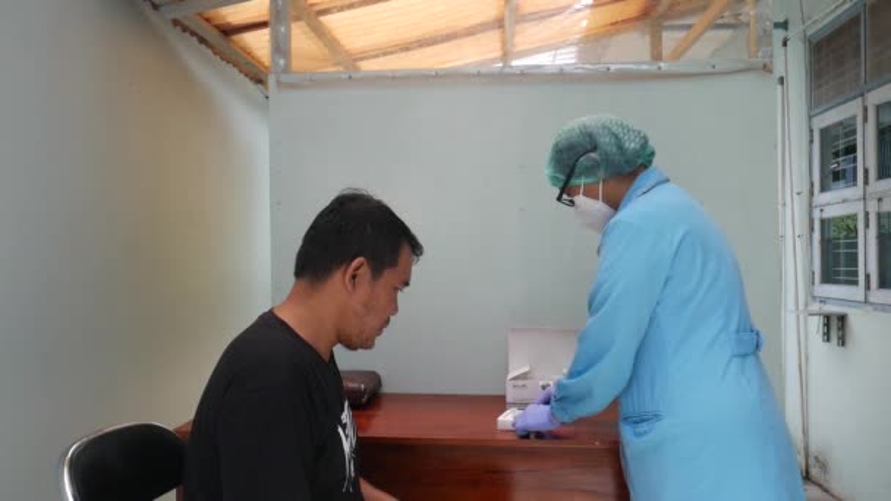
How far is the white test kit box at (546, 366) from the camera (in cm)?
188.6
